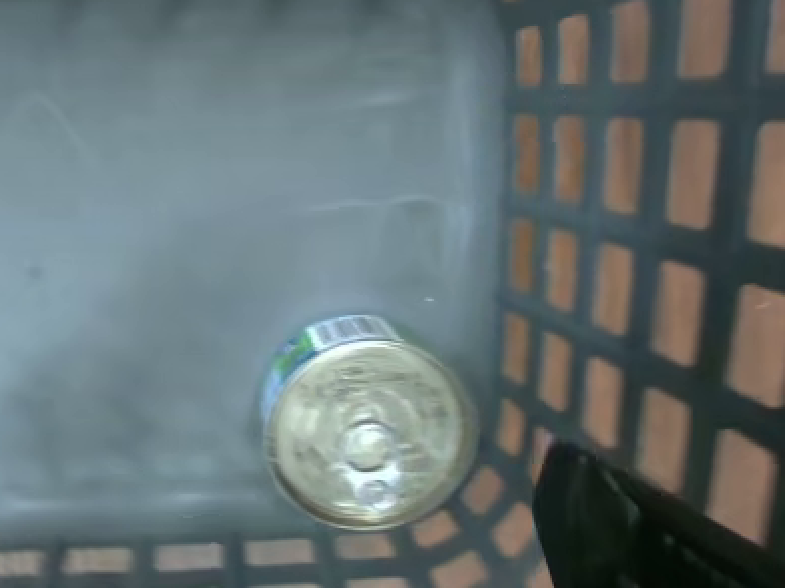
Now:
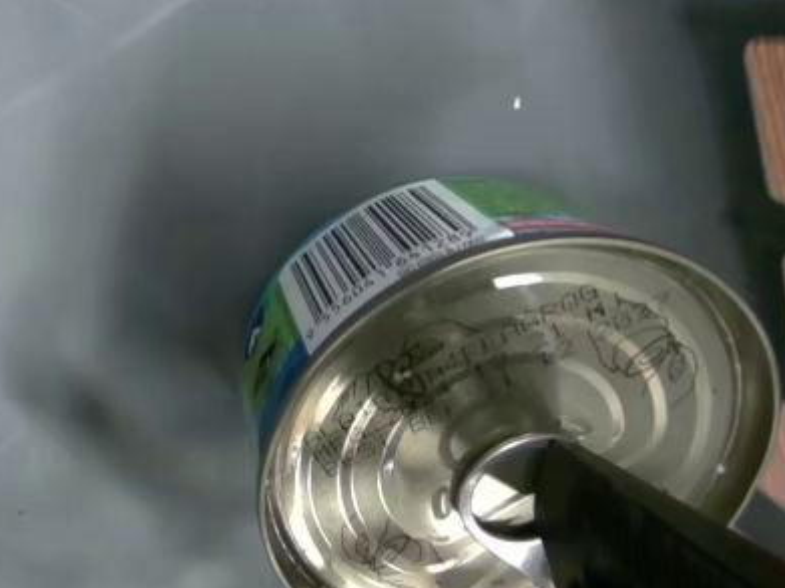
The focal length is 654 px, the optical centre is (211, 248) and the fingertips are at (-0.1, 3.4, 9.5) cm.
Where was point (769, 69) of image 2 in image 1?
[510, 324]
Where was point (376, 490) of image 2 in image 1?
[314, 423]
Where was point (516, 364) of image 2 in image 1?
[385, 392]
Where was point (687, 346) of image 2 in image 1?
[447, 415]
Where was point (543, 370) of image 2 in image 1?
[393, 400]
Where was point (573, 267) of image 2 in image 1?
[416, 364]
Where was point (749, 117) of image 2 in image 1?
[502, 340]
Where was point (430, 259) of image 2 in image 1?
[371, 338]
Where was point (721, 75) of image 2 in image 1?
[497, 322]
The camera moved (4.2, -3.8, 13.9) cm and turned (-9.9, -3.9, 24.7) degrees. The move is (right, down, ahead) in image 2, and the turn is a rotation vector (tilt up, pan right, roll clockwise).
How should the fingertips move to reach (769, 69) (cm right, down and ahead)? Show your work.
Same point in image 1: (510, 324)
Lens distortion: small
With the camera's turn undone = (510, 324) rotated by (9.9, 3.9, -24.7) degrees = (549, 67)
Disparity in x = 549 - 769 = -220 px
Pixels from centre = 549 - 211 = 338 px
Depth = (focal length × move right - pixels from centre × move ahead) / disparity = (654 × 4.2 - 338 × 13.9) / (-220) = (2746.8 - 4698.2) / (-220) = -1951.4 / (-220) = 8.9 cm
Right of the camera ≈ 7.7 cm
Down from the camera ≈ -2.5 cm
From the fingertips = (right, down, depth) - fingertips = (7.7, -2.5, 8.9) - (-0.1, 3.4, 9.5) = (7.8, -5.9, -0.6) cm
If I closed now, would that point be between the fingertips? no
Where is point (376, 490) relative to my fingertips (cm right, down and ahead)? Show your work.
Same point in image 1: (314, 423)
Lens distortion: small
With the camera's turn undone = (314, 423) rotated by (9.9, 3.9, -24.7) degrees = (396, 244)
Disparity in y = 244 - 490 = -246 px
Pixels from centre = 244 - 248 = -4 px
Depth = (focal length × move down - pixels from centre × move ahead) / disparity = (654 × (-3.8) - (-4) × 13.9) / (-246) = (-2485.2 - (-55.6)) / (-246) = -2429.6 / (-246) = 9.9 cm
Right of the camera = (x - centre x) × depth / focal length = (376 - 211) × 9.9 / 654 = 2.5 cm
Down from the camera = (y - centre y) × depth / focal length = (490 - 248) × 9.9 / 654 = 3.7 cm
From the fingertips = (right, down, depth) - fingertips = (2.5, 3.7, 9.9) - (-0.1, 3.4, 9.5) = (2.6, 0.3, 0.4) cm
If I closed now, would that point be between the fingertips? maybe
